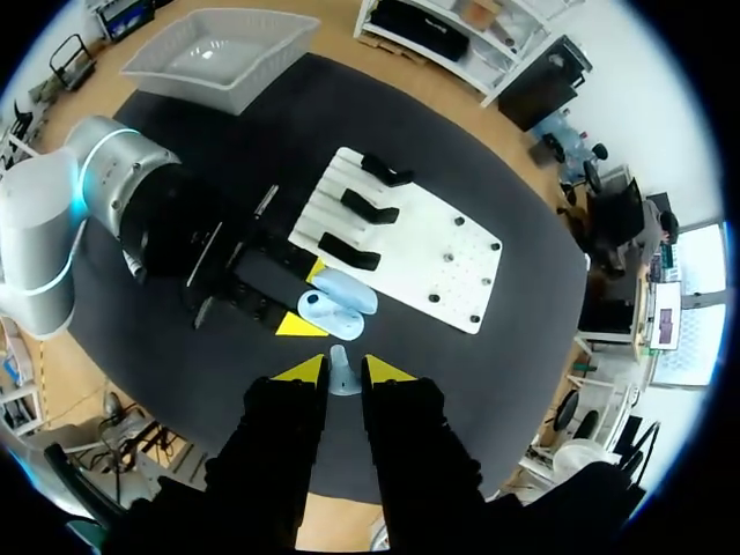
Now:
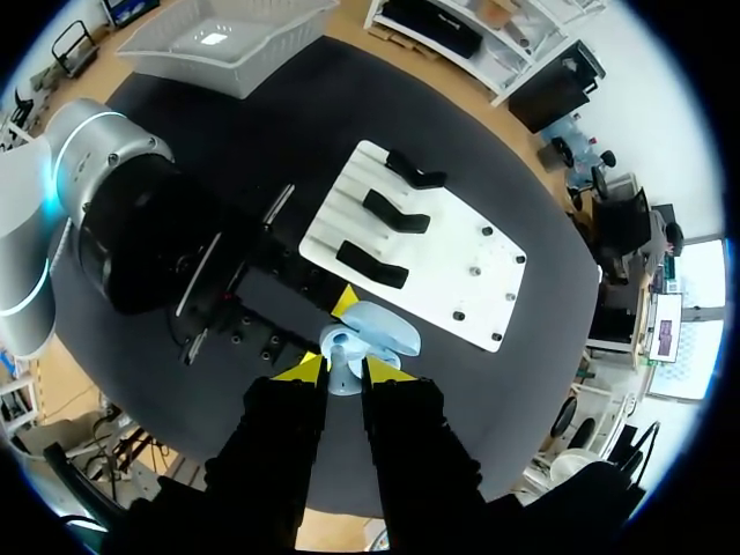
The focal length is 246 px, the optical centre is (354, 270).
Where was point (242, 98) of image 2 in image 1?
[236, 115]
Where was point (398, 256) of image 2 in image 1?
[374, 245]
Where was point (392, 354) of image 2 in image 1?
[354, 312]
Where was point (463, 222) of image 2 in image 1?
[434, 214]
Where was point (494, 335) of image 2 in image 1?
[472, 317]
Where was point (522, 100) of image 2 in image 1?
[511, 99]
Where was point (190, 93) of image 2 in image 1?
[190, 109]
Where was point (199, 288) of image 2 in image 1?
[205, 264]
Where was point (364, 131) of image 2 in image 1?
[343, 138]
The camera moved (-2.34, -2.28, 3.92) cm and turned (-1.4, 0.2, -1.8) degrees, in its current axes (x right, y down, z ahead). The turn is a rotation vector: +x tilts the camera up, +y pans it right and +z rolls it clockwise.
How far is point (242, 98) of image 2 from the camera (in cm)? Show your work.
Same point in image 1: (236, 115)
Lens distortion: too large to triangulate
Depth by eye ≈ 23.8 cm
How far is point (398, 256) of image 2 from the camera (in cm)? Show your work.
Same point in image 1: (374, 245)
Lens distortion: small
Without the rotation = (374, 245) rotated by (1.4, -0.2, 1.8) degrees = (374, 240)
Disparity in x = 374 - 398 = -24 px
Pixels from centre = 374 - 354 = 20 px
Depth = (focal length × move right - pixels from centre × move ahead) / disparity = (246 × (-2.34) - 20 × 3.92) / (-24) = (-575.64 - 78.4) / (-24) = -654.04 / (-24) = 27.3 cm
